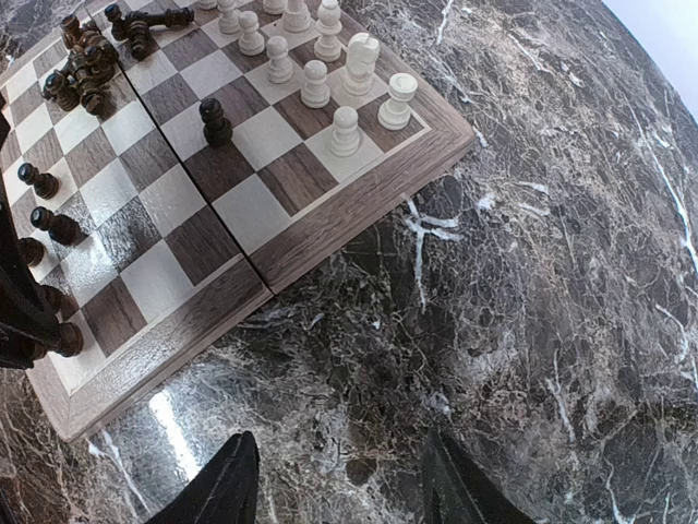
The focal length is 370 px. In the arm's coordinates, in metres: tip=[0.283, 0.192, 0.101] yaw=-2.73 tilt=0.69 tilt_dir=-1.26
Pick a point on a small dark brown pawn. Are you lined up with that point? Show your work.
Small dark brown pawn: pixel (33, 250)
Going straight down, the gripper lands at: (326, 407)
Offset right in the picture ≈ -0.164 m
Offset up in the picture ≈ 0.073 m
Picture right, in the arm's axes = (cos(yaw), sin(yaw)) = (cos(-2.73), sin(-2.73)) = (-0.916, -0.400)
Picture up, in the arm's axes = (-sin(yaw), cos(yaw)) = (0.400, -0.916)
Move = offset right × picture right + offset up × picture up = -0.164 × (-0.916, -0.400) + 0.073 × (0.400, -0.916) = (0.179, -0.001) m
New position = tip + move = (0.283, 0.192) + (0.179, -0.001) = (0.462, 0.191) m
Distance to move = √(0.179² + (-0.001)²) = 0.179 m
Lined up (within 0.02 m)? 0.179 ≥ 0.02, so no
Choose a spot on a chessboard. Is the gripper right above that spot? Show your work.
Chessboard: pixel (194, 226)
Going straight down, the gripper lands at: (326, 407)
Offset right in the picture ≈ -0.066 m
Offset up in the picture ≈ 0.087 m
Picture right, in the arm's axes = (cos(yaw), sin(yaw)) = (cos(-2.73), sin(-2.73)) = (-0.916, -0.400)
Picture up, in the arm's axes = (-sin(yaw), cos(yaw)) = (0.400, -0.916)
Move = offset right × picture right + offset up × picture up = -0.066 × (-0.916, -0.400) + 0.087 × (0.400, -0.916) = (0.095, -0.053) m
New position = tip + move = (0.283, 0.192) + (0.095, -0.053) = (0.378, 0.139) m
Distance to move = √(0.095² + (-0.053)²) = 0.109 m
Lined up (within 0.02 m)? 0.109 ≥ 0.02, so no
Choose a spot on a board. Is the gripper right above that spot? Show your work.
Board: pixel (156, 278)
Going straight down, the gripper lands at: (326, 407)
Offset right in the picture ≈ -0.084 m
Offset up in the picture ≈ 0.061 m
Picture right, in the arm's axes = (cos(yaw), sin(yaw)) = (cos(-2.73), sin(-2.73)) = (-0.916, -0.400)
Picture up, in the arm's axes = (-sin(yaw), cos(yaw)) = (0.400, -0.916)
Move = offset right × picture right + offset up × picture up = -0.084 × (-0.916, -0.400) + 0.061 × (0.400, -0.916) = (0.101, -0.022) m
New position = tip + move = (0.283, 0.192) + (0.101, -0.022) = (0.384, 0.170) m
Distance to move = √(0.101² + (-0.022)²) = 0.103 m
Lined up (within 0.02 m)? 0.103 ≥ 0.02, so no
